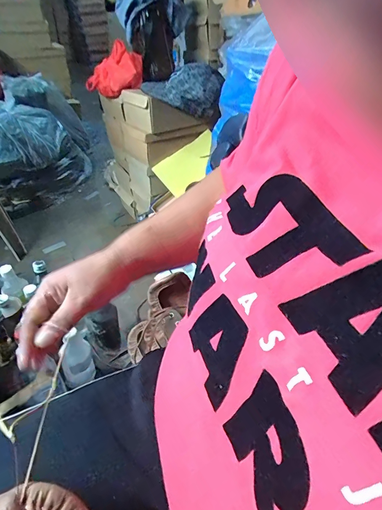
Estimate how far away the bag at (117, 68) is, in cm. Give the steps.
Edges: (124, 43), (88, 91)
Physical size ≈ 19.0 cm
Apparent size = √((124 - 88)² + (91 - 43)²) = 60 px
Focal length ≈ 330 px
Depth = focal length × physical size / apparent size = 330 × 19.0 / 60 = 104.5 cm
